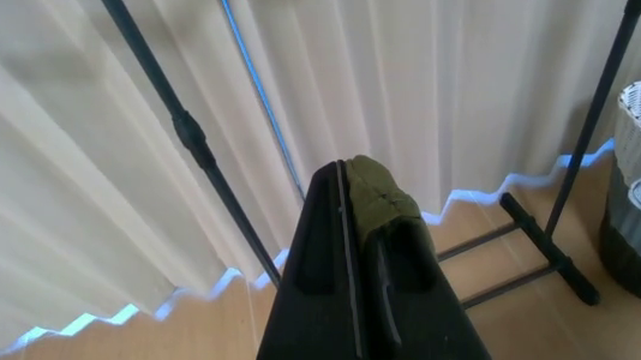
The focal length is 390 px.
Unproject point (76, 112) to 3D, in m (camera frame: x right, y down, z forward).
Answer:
(-0.465, -0.130, 0.745)

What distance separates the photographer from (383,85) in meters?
0.922

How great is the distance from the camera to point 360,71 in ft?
2.717

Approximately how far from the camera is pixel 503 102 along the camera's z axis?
3.295 feet

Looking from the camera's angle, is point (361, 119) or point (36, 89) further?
point (361, 119)

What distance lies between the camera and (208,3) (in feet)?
2.090

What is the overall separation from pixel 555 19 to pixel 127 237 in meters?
1.187

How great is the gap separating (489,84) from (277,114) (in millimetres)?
535

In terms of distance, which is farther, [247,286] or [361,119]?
[247,286]

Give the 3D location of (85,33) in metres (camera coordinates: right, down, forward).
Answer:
(-0.377, -0.236, 0.631)

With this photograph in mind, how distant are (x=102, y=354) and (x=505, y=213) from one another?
4.560ft

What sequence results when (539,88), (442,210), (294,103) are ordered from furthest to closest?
(442,210) → (539,88) → (294,103)

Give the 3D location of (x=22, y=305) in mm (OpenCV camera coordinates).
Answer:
(-905, 381, 1168)

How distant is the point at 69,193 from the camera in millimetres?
913

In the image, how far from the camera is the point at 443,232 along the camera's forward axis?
1257 millimetres

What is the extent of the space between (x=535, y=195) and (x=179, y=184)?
1.082 m

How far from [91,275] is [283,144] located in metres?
0.668

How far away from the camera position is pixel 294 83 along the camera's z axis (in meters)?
0.828

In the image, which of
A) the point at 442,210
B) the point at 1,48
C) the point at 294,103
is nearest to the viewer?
the point at 1,48

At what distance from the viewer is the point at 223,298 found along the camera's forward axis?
1.293 meters

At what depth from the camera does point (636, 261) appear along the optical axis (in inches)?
37.24

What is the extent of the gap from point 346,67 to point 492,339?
0.793 metres

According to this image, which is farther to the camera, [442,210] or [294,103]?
[442,210]
